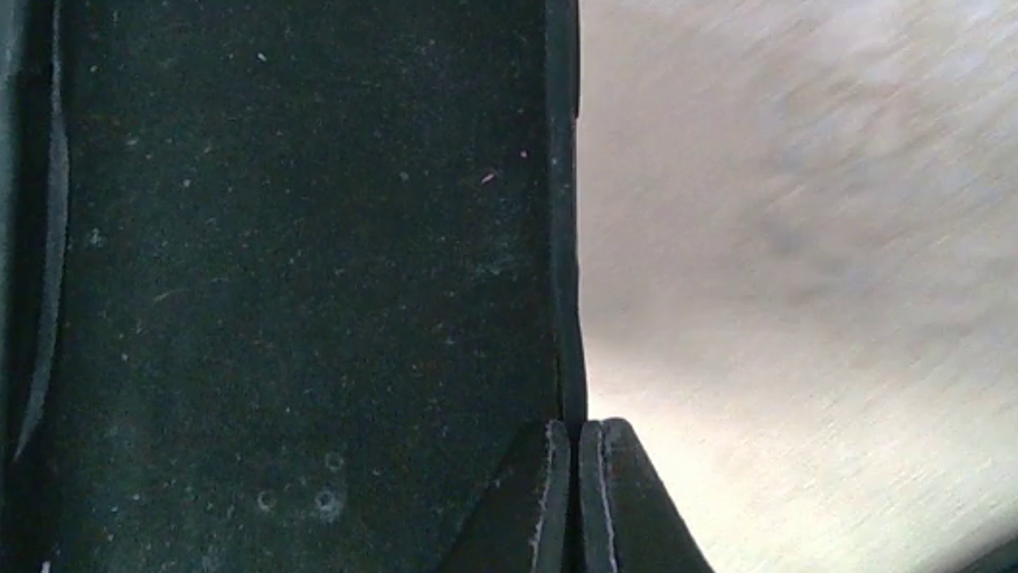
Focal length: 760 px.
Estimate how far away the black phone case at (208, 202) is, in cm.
9.7
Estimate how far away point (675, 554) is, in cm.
6.2
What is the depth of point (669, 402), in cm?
17.0
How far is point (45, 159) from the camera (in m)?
0.098
